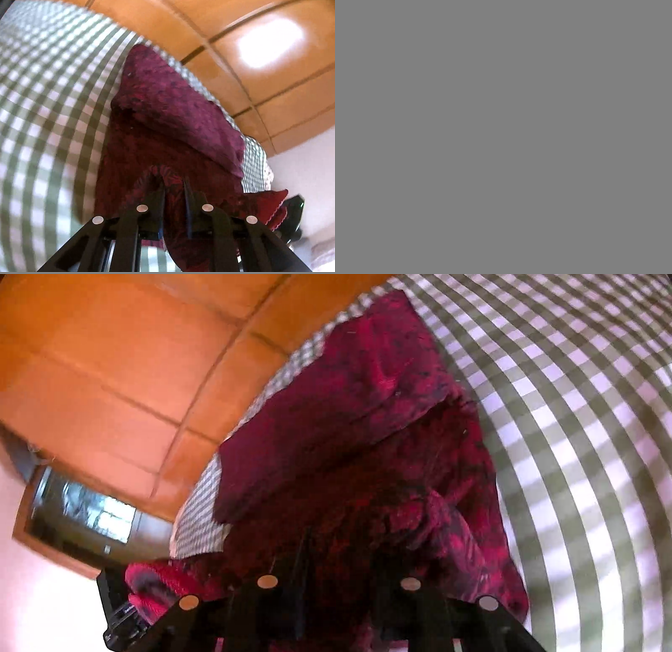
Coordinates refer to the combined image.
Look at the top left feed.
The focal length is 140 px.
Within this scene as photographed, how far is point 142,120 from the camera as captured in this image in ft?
0.67

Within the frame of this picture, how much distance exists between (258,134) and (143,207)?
0.94m

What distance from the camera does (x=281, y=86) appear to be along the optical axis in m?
0.48

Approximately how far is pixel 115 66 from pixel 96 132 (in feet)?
0.46

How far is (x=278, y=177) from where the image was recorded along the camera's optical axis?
98.0 centimetres

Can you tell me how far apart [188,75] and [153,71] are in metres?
0.24

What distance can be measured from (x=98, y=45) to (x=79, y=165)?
0.751ft

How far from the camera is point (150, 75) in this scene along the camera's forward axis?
0.22 meters

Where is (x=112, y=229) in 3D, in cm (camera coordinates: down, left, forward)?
(5.0, 3.1, 6.3)

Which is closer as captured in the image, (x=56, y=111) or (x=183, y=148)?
(x=56, y=111)

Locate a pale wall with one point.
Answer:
[325, 164]

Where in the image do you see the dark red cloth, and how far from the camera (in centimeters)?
(165,120), 21.6 centimeters

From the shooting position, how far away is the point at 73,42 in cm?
17.8

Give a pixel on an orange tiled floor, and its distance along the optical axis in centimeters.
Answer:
[279,71], 42.0 centimeters

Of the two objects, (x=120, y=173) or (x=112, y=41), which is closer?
(x=120, y=173)

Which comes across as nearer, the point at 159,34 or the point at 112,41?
the point at 112,41

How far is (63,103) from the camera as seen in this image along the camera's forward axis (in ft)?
0.46

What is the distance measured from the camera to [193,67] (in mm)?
474

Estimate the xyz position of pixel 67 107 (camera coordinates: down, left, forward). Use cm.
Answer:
(-3.7, 12.1, 14.1)

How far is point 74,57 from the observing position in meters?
0.17
